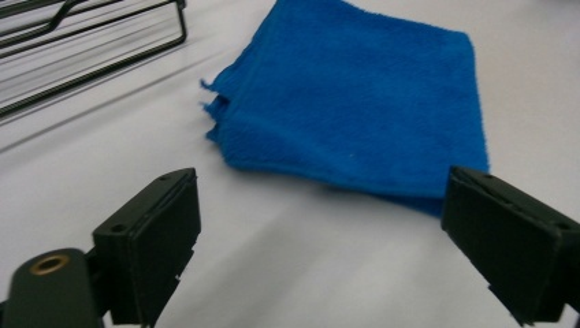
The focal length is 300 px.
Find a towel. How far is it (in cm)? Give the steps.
Location: (356, 103)
Endpoints: (226, 69), (484, 131)
Span in pixels = sqrt((484 - 226)**2 + (131 - 69)**2) = 265 px
Actual span ~ 15.8 cm
Depth = focal length * actual span / span in pixels = 300 * 15.8 / 265 = 17.9 cm
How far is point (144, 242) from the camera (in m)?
0.064
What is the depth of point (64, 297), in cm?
5.0
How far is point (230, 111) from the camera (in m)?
0.162
